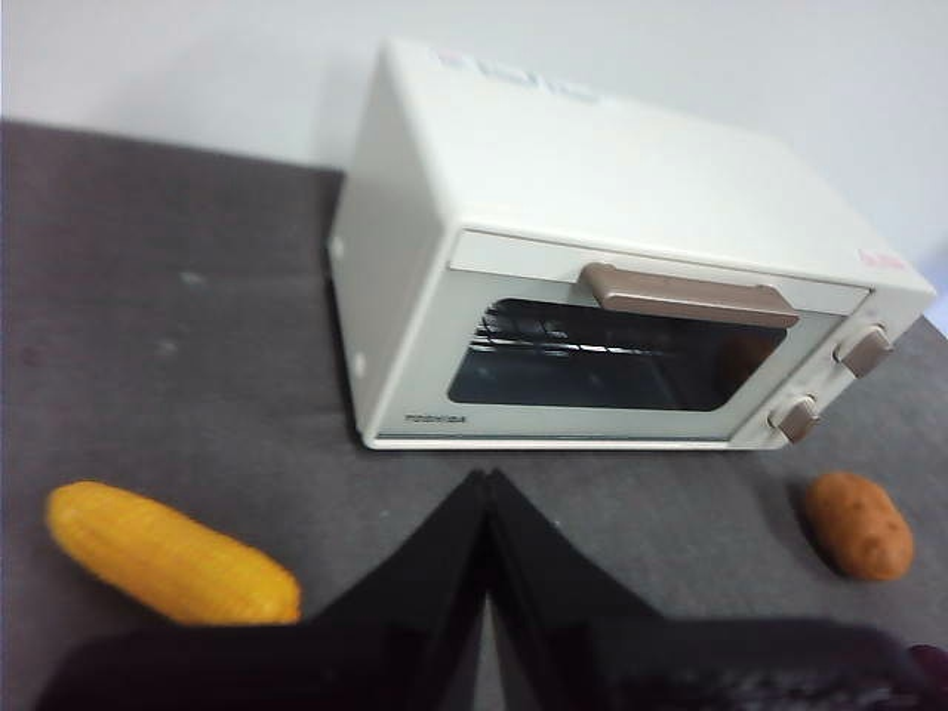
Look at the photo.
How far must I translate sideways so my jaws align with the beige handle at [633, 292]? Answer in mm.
75 mm to the right, roughly.
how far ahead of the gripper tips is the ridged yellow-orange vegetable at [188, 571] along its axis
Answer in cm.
About 16.2 cm along the axis.
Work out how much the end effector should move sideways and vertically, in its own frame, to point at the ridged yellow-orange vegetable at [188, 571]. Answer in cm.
You'd move 14.3 cm to the left and 13.8 cm down.
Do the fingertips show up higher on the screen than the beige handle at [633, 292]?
No.
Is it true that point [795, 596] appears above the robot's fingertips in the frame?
No.
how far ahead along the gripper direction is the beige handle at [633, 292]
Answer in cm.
I'd say 22.8 cm.
